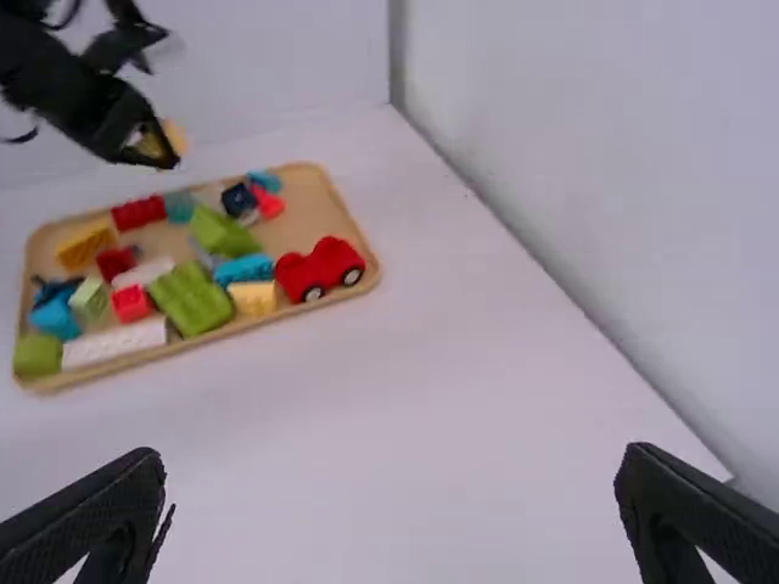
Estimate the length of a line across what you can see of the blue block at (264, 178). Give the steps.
Real size ≈ 4.4 cm
Edges: (252, 171), (281, 189)
Size in the image = √((281 − 252)² + (189 − 171)²) = 34 px
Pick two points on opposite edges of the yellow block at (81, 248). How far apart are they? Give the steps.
Real size ≈ 6.6 cm
Edges: (61, 263), (110, 228)
Size in the image = √((110 − 61)² + (263 − 228)²) = 60 px
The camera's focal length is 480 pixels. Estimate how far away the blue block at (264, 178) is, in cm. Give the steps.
Distance from the camera = focal length × real size / size in the image = 480 × 4.4 / 34 = 62.1 cm
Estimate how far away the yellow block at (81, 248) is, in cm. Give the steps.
Distance from the camera = focal length × real size / size in the image = 480 × 6.6 / 60 = 52.8 cm
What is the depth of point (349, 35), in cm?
72.5
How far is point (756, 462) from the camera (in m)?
0.402
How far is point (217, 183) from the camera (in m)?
0.666
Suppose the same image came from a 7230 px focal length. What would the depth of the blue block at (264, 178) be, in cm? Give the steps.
Distance from the camera = focal length × real size / size in the image = 7230 × 4.4 / 34 = 935.6 cm
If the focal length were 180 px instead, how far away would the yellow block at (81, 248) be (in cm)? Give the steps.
Distance from the camera = focal length × real size / size in the image = 180 × 6.6 / 60 = 19.8 cm
